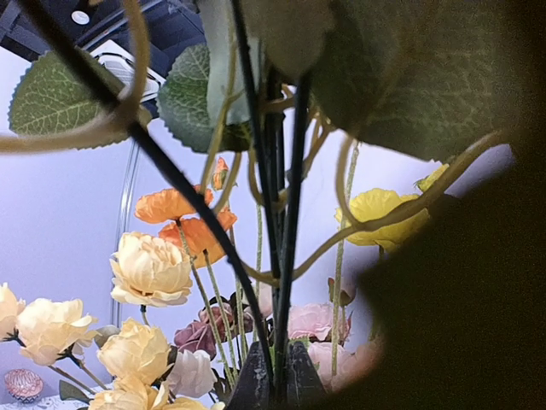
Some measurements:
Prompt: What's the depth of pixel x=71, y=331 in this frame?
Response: About 14.4 cm from the camera.

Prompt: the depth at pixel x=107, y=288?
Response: It's roughly 84.3 cm from the lens.

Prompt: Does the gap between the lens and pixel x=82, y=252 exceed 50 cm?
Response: Yep

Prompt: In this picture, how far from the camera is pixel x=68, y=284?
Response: 70.7 cm or so.

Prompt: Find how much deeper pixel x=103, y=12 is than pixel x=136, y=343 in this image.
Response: Depth difference is 164.8 cm.

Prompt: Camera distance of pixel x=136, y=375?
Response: 12.8 cm from the camera.

